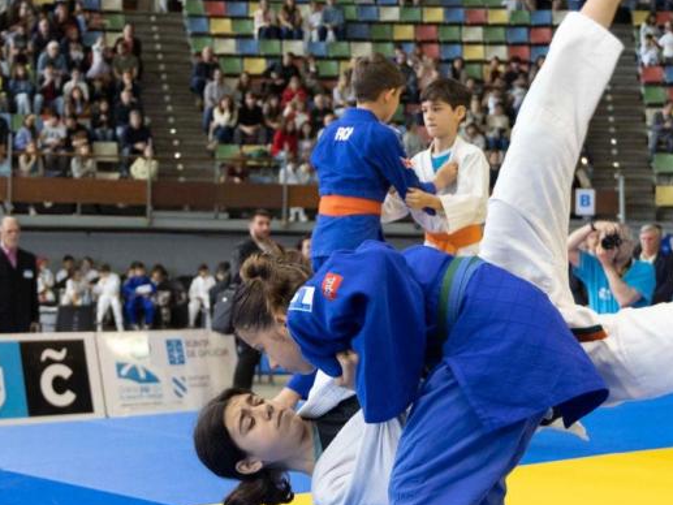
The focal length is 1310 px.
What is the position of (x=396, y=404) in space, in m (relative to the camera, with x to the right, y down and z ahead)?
(0.13, 0.33, 2.83)

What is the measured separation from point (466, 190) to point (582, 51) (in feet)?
7.44

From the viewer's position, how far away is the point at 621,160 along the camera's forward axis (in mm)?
20259

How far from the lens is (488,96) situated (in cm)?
1998

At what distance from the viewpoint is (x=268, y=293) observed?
3169 mm

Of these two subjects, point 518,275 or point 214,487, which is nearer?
point 518,275

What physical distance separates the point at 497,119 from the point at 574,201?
2.47 metres

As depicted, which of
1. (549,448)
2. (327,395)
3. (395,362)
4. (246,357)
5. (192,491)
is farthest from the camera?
(246,357)

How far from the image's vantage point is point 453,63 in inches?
859

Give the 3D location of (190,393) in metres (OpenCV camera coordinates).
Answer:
(-1.13, 1.10, 10.19)

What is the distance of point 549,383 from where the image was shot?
2895 millimetres

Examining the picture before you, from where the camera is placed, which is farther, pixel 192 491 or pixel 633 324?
pixel 192 491

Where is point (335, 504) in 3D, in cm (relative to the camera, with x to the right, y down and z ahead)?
(0, 62, 325)

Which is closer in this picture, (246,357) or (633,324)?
(633,324)

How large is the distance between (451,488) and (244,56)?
64.4 ft

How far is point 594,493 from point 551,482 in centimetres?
32

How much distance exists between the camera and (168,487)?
5605mm

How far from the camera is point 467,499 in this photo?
9.21 feet

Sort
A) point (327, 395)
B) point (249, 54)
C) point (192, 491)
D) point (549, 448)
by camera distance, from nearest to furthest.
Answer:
point (327, 395) → point (192, 491) → point (549, 448) → point (249, 54)

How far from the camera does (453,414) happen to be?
2.87 meters

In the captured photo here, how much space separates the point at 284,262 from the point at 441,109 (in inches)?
99.5

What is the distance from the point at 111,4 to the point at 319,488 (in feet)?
67.6

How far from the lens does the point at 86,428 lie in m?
7.52
